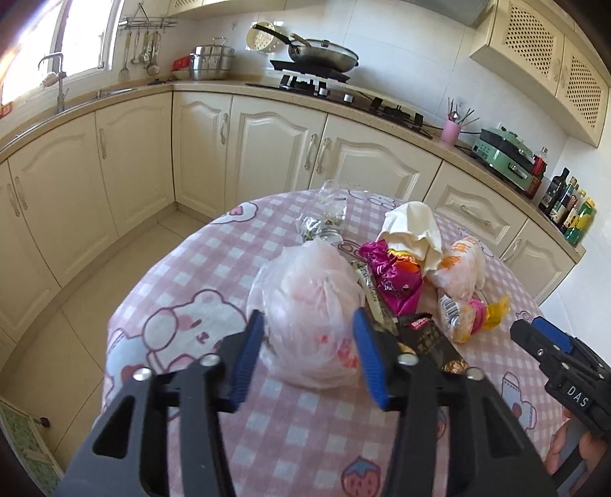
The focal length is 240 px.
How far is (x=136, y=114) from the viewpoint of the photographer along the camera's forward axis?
0.701m

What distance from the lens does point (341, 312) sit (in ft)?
0.394

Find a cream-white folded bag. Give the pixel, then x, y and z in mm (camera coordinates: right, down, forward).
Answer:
(412,226), at (111, -30, 228)

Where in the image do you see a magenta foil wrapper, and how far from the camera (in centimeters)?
[390, 275], 18.9 centimeters

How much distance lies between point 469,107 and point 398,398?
138.6cm

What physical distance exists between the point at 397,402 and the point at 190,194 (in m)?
1.374

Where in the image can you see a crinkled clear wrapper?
[328,214]

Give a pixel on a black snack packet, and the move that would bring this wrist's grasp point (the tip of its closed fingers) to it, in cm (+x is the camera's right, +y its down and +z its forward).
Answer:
(428,337), offset (10.0, 3.3, 3.8)

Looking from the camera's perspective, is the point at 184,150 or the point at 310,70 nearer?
the point at 310,70

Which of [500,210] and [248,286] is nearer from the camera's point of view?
[248,286]

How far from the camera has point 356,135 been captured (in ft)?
2.281

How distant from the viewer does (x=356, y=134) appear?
695 millimetres

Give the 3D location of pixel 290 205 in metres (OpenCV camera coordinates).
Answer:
(-0.021, -0.061, 0.280)

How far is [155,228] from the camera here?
117.5cm

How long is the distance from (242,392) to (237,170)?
3.394ft

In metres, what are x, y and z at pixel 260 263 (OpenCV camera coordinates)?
(-0.041, 0.008, 0.204)

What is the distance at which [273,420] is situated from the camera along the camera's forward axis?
11.4cm

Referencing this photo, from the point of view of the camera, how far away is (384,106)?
85.7 cm

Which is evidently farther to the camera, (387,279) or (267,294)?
(387,279)

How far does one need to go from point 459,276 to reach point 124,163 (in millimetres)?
1248

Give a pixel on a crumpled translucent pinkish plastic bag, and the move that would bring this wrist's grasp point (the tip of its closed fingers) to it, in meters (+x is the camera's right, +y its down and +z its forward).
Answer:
(306, 302), offset (-0.001, -0.010, -0.007)

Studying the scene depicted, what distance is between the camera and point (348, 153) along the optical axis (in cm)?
74.7
